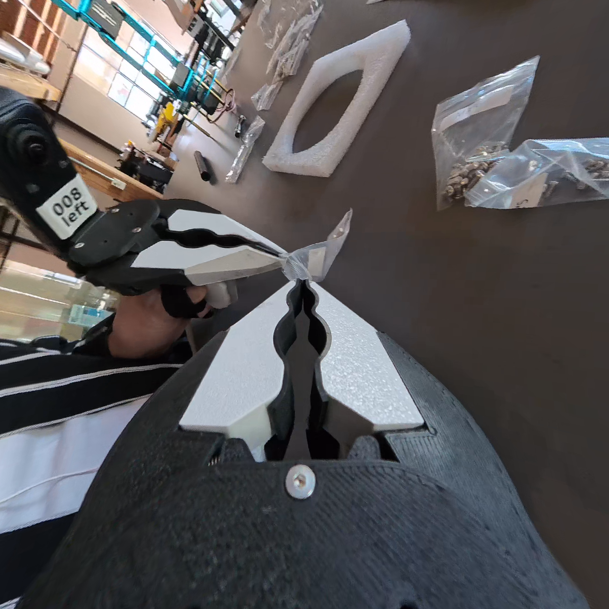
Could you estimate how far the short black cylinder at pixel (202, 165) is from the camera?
approx. 48.5cm

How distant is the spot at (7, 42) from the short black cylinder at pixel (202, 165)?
approx. 731.4cm

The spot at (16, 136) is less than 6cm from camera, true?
no

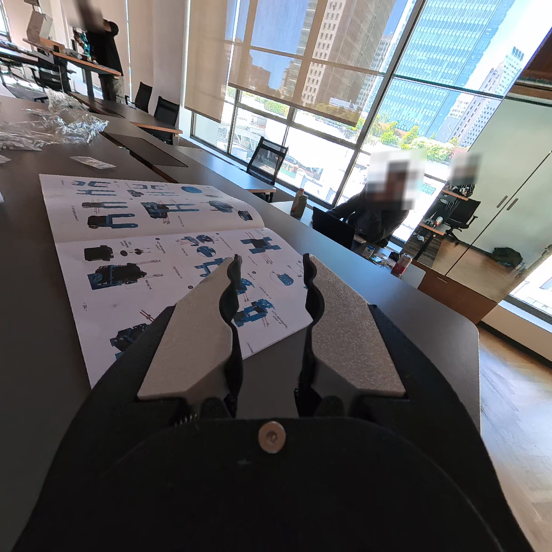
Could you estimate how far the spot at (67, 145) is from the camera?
approx. 47.2cm

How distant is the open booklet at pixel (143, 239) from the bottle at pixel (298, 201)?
approx. 159.1cm

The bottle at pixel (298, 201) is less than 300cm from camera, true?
yes

